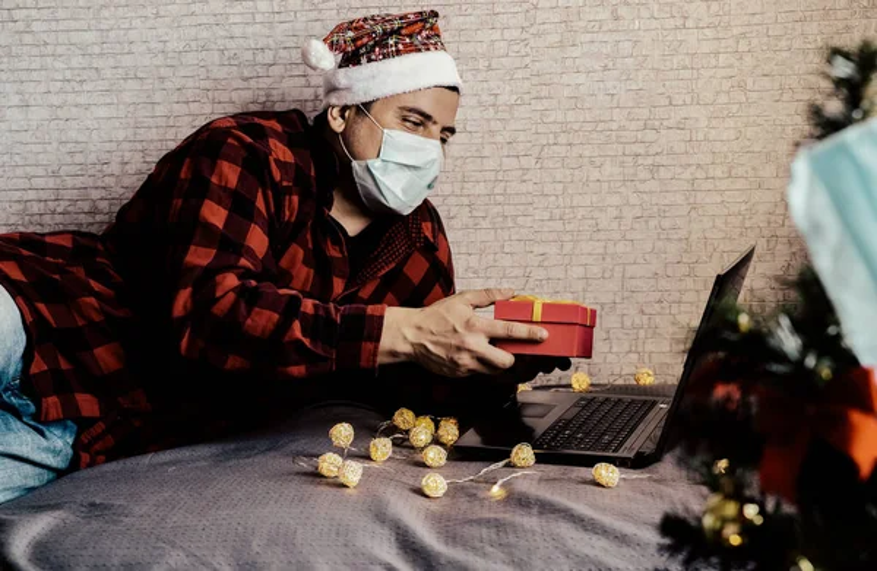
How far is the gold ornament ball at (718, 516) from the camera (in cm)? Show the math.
Edge pixels: (720, 493), (720, 539)
Physical span ≈ 2.4 cm
Span in pixels = 539 - 493 = 46 px
Focal length ≈ 900 px
Distance = focal length * physical span / span in pixels = 900 * 2.4 / 46 = 47.0 cm
